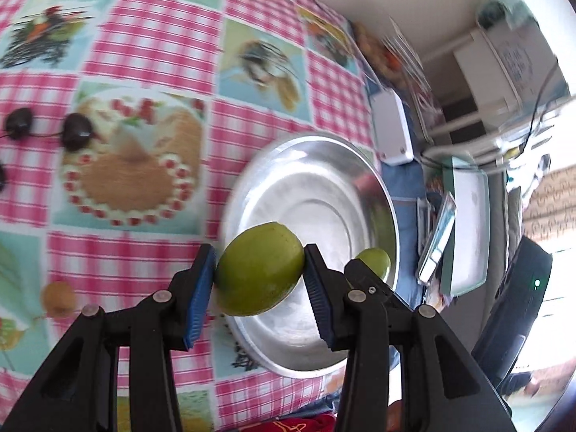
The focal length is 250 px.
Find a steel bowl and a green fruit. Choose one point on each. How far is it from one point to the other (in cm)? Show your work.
Steel bowl: at (316, 184), depth: about 24.9 cm
Green fruit: at (260, 265), depth: about 10.2 cm
Offset across the image: about 7.0 cm
Depth offset = 24.9 - 10.2 = 14.7 cm
Total distance = sqrt(offset across the image^2 + depth offset^2) = sqrt(7.0^2 + 14.7^2) = 16.3 cm
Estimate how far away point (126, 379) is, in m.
0.121
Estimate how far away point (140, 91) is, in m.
0.174
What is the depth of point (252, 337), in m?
0.161
